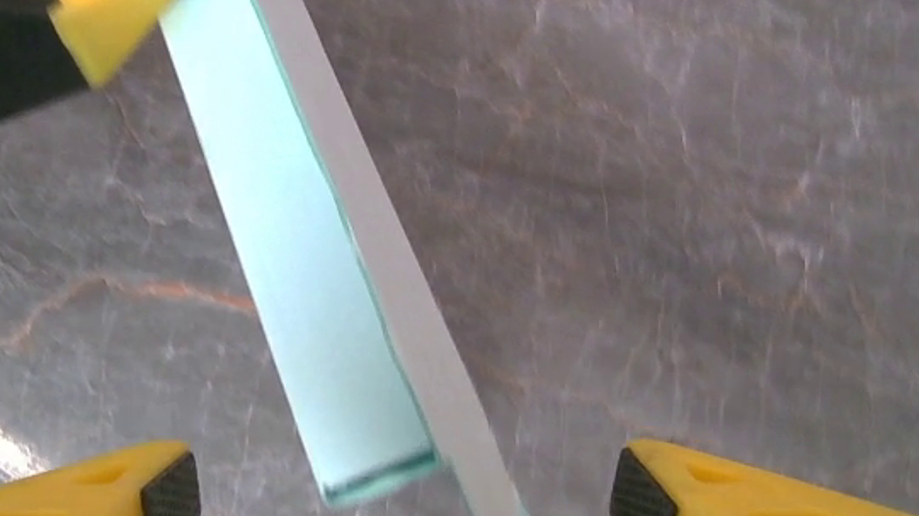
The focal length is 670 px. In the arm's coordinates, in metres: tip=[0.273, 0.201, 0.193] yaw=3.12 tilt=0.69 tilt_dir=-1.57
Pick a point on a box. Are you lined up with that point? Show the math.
Box: at (295, 259)
Where the gripper would land, going straight down: (409, 434)
Error right in the image ≈ -0.030 m
Error up in the image ≈ 0.043 m
Image right, in the arm's axes = (cos(yaw), sin(yaw)) = (cos(3.12), sin(3.12)) = (-1.000, 0.022)
Image up, in the arm's axes = (-sin(yaw), cos(yaw)) = (-0.022, -1.000)
Move = error right × image right + error up × image up = -0.030 × (-1.000, 0.022) + 0.043 × (-0.022, -1.000) = (0.029, -0.044) m
New position = tip + move = (0.273, 0.201) + (0.029, -0.044) = (0.302, 0.157) m
Distance to move = √(0.029² + (-0.044)²) = 0.053 m
Lined up (within 0.02 m)? 0.053 ≥ 0.02, so no
